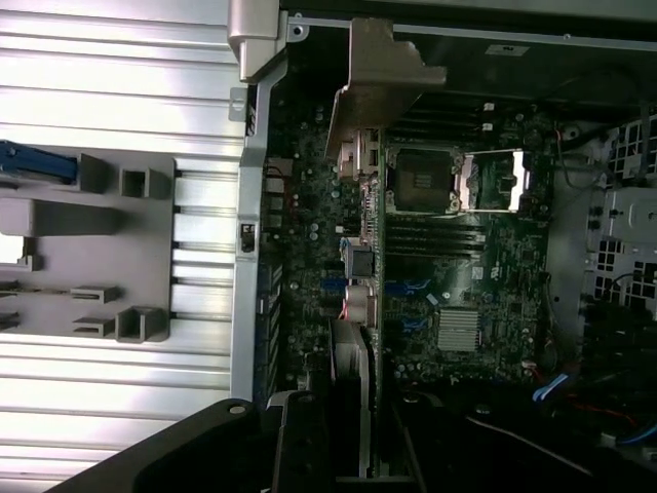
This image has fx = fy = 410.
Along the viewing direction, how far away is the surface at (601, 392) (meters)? 0.386 meters.
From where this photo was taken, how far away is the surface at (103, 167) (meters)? 0.435 meters.
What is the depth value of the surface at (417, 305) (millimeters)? 439 millimeters.
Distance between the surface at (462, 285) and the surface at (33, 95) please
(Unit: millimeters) 516 millimeters.
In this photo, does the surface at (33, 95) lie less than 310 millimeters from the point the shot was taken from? No.
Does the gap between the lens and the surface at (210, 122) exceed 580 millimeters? No.
